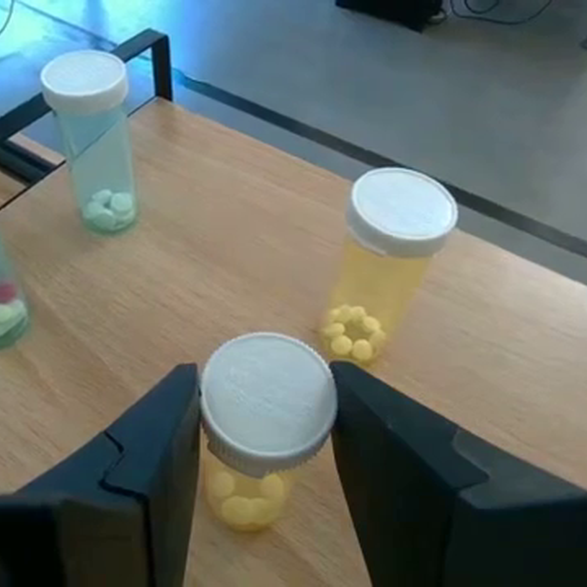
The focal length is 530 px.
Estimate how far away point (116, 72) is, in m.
0.162
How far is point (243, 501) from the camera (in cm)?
13.7
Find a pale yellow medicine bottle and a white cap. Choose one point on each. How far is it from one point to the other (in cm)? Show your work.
Pale yellow medicine bottle: at (400, 219), depth ≈ 12.7 cm
White cap: at (266, 382), depth ≈ 9.8 cm
Offset across the image ≈ 4.9 cm
Depth offset = 12.7 - 9.8 = 2.9 cm
Total distance = √(offset across the image² + depth offset²) = √(4.9² + 2.9²) = 5.7 cm
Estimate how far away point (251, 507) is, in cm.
13.7
